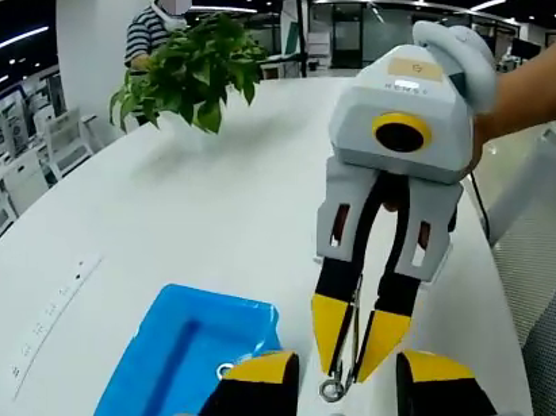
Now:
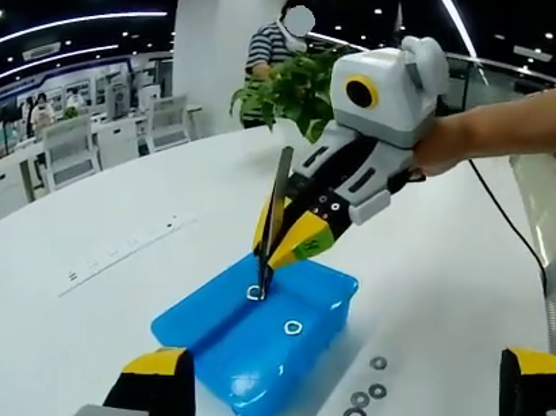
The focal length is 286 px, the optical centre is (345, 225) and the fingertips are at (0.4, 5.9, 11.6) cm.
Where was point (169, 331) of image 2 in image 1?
out of view
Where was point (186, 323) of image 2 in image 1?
[122, 404]
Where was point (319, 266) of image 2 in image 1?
[230, 298]
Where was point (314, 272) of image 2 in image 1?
[227, 305]
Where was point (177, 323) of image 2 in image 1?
[115, 407]
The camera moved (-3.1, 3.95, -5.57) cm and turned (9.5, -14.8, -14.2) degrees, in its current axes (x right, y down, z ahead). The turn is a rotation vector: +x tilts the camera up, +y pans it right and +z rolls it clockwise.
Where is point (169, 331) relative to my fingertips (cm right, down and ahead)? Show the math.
Same point in image 1: out of view, so can't triangulate
Depth ≈ 20.7 cm
Right of the camera ≈ -15.6 cm
Down from the camera ≈ 9.4 cm
From the fingertips = (right, down, depth) − fingertips = (-15.6, 9.4, 20.7) − (0.4, 5.9, 11.6) = (-16.0, 3.5, 9.1) cm
If I closed now, would that point be between the fingertips? no
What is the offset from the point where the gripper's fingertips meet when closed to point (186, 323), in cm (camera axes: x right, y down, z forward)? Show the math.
Same point in image 1: (122, 404)
Lens distortion: too large to triangulate
Depth ≈ 22.6 cm
Right of the camera ≈ -14.9 cm
Down from the camera ≈ 9.1 cm
From the fingertips = (right, down, depth) − fingertips = (-14.9, 9.1, 22.6) − (0.4, 5.9, 11.6) = (-15.3, 3.2, 11.0) cm
If I closed now, would that point be between the fingertips? no
